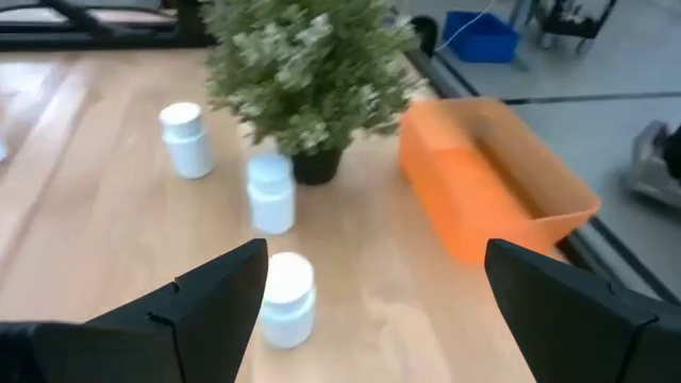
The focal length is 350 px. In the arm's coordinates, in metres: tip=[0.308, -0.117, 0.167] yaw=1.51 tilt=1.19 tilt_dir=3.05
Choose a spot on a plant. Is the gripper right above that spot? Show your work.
Plant: at (303, 65)
Going straight down, the gripper lands: below the picture
Error right in the picture ≈ -0.036 m
Error up in the picture ≈ 0.157 m
Picture right, in the arm's axes = (cos(yaw), sin(yaw)) = (cos(1.51), sin(1.51)) = (0.061, 0.998)
Picture up, in the arm's axes = (-sin(yaw), cos(yaw)) = (-0.998, 0.061)
Move = error right × picture right + error up × picture up = -0.036 × (0.061, 0.998) + 0.157 × (-0.998, 0.061) = (-0.159, -0.026) m
New position = tip + move = (0.308, -0.117) + (-0.159, -0.026) = (0.149, -0.143) m
Length of the move = √((-0.159)² + (-0.026)²) = 0.161 m
Lined up (within 0.02 m)? 0.161 ≥ 0.02, so no
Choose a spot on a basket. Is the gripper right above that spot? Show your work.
Basket: at (495, 192)
Going straight down, the gripper lands: below the picture
Error right in the picture ≈ 0.175 m
Error up in the picture ≈ 0.221 m
Picture right, in the arm's axes = (cos(yaw), sin(yaw)) = (cos(1.51), sin(1.51)) = (0.061, 0.998)
Picture up, in the arm's axes = (-sin(yaw), cos(yaw)) = (-0.998, 0.061)
Move = error right × picture right + error up × picture up = 0.175 × (0.061, 0.998) + 0.221 × (-0.998, 0.061) = (-0.210, 0.188) m
New position = tip + move = (0.308, -0.117) + (-0.210, 0.188) = (0.098, 0.071) m
Length of the move = √((-0.210)² + 0.188²) = 0.282 m
Lined up (within 0.02 m)? 0.282 ≥ 0.02, so no
